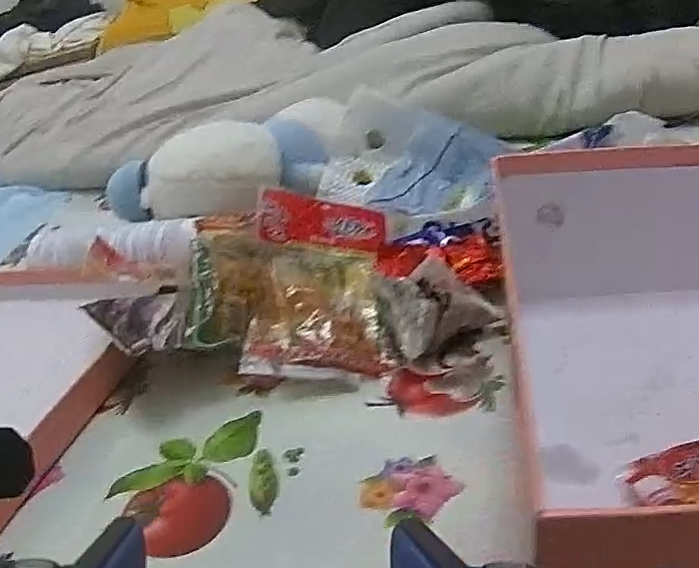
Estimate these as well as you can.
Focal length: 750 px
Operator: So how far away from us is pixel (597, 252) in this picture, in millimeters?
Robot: 528
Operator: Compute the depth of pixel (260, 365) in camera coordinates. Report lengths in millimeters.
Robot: 494
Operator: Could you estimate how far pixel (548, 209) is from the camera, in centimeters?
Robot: 52.0
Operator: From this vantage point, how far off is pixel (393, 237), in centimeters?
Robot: 65.5
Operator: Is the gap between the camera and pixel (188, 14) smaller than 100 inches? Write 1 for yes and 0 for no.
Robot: 1
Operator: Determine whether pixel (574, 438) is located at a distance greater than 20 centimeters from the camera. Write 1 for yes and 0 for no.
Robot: 1
